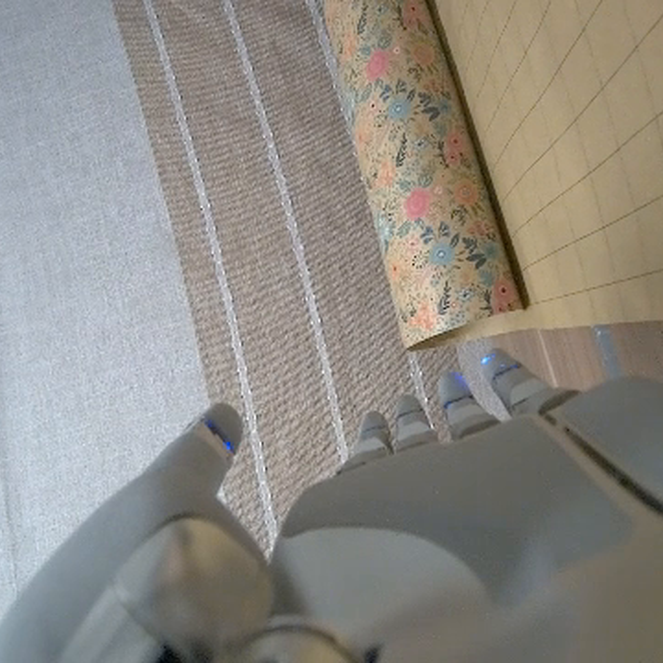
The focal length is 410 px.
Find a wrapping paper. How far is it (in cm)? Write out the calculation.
Pixel: (448, 269)
Edges: (363, 177), (474, 149)
Span in the image = sqrt((474 - 363)^2 + (177 - 149)^2) = 114 px
Real span ≈ 9.8 cm
Distance = focal length * real span / span in the image = 410 * 9.8 / 114 = 35.2 cm
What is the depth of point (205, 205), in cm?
56.2
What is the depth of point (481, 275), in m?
0.320
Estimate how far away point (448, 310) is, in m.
0.327
